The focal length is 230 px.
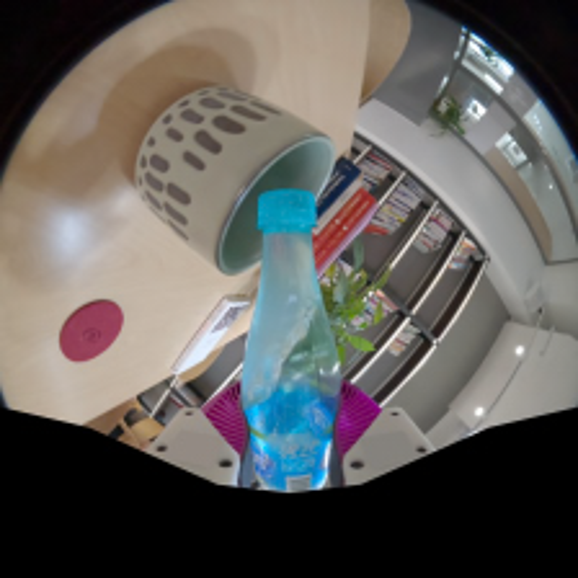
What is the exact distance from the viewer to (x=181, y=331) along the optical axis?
37.2 centimetres

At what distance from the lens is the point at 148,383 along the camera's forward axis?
381 millimetres

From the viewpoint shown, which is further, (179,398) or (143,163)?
(179,398)

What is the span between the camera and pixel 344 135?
1.044 feet

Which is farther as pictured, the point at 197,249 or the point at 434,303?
the point at 434,303

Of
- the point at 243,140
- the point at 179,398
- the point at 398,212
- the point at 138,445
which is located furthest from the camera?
the point at 179,398

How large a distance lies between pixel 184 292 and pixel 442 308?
2.410 m

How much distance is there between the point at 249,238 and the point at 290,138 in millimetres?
86

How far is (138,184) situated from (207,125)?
0.059m

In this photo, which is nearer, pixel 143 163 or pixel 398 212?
pixel 143 163

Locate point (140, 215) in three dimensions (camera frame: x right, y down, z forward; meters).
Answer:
(-0.110, -0.054, 0.133)

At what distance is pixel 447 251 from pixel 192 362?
2379mm

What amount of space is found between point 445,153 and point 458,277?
132.5 cm

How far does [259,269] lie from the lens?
521mm

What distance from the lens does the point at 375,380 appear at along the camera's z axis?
2.047 metres

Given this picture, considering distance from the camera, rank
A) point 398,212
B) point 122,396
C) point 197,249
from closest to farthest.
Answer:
1. point 197,249
2. point 122,396
3. point 398,212

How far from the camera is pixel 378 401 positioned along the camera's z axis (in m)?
1.882

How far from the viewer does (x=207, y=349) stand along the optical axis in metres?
0.564

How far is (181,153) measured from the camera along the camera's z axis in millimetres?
76

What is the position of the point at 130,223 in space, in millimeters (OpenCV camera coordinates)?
(-116, -47, 128)

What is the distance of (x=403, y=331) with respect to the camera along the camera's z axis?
6.085 ft

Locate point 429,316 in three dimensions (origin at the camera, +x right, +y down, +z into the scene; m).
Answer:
(1.425, 0.283, 1.970)

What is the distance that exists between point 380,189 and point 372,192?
3.67 inches
